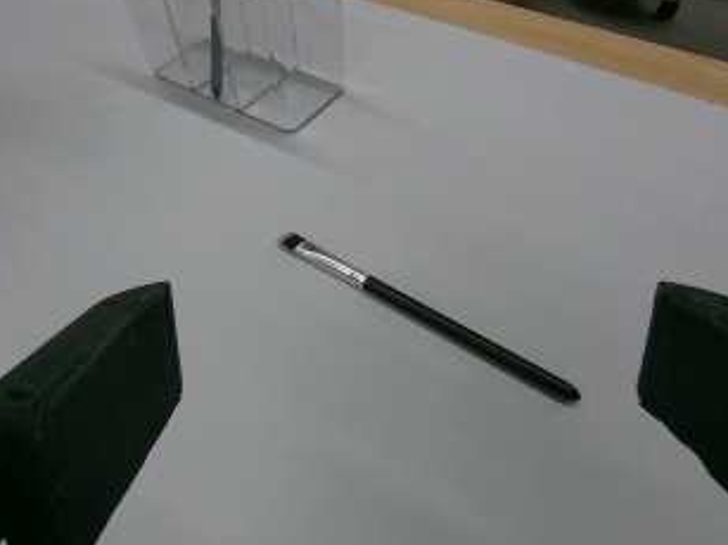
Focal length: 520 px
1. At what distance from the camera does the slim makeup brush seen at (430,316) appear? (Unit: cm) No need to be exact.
23 centimetres
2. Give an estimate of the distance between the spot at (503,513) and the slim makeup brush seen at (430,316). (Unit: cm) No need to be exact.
8 centimetres
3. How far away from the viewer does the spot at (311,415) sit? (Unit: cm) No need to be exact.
21 centimetres
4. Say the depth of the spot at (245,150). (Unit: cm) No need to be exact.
30 centimetres
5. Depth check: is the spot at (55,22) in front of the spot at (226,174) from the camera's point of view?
Nope
